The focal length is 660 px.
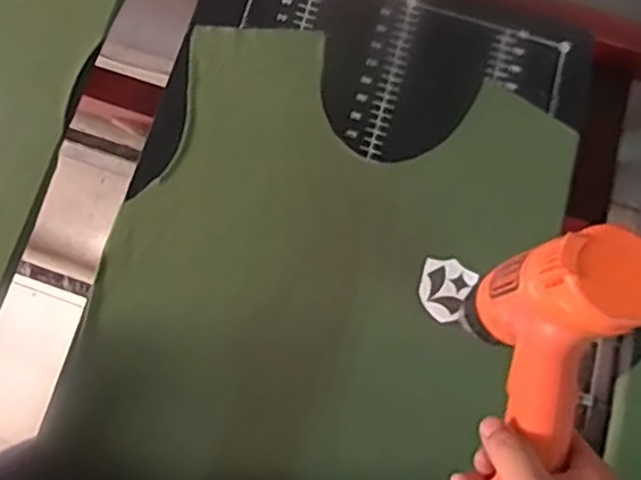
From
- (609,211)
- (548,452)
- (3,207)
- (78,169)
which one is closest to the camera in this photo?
(548,452)

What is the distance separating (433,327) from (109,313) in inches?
11.50

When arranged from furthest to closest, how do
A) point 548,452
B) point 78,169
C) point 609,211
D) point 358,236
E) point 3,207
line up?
point 78,169
point 609,211
point 358,236
point 3,207
point 548,452

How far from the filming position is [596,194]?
817mm

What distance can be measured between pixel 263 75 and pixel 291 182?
11.1 cm

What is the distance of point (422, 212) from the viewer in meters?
0.66

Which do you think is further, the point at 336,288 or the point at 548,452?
the point at 336,288

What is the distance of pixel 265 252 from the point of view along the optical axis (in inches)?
24.96

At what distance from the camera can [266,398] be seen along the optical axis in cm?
61.9

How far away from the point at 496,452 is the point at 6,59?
54.1cm

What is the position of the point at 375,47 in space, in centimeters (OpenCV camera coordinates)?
(5.3, -19.6, 67.3)

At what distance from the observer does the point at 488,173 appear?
68.1cm

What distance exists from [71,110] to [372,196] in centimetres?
30.9

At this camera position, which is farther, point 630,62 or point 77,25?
point 630,62

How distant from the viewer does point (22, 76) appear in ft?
1.99

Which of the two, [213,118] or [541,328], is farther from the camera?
[213,118]

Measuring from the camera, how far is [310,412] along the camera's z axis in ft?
2.05

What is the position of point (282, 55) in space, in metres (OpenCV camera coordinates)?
(-0.039, -0.187, 0.656)

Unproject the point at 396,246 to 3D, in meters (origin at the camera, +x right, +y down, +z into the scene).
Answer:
(0.066, 0.003, 0.657)

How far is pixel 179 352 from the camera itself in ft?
1.96

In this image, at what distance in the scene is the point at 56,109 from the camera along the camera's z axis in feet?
1.99

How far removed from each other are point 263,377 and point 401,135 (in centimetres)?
26.5

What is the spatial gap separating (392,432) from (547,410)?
205mm
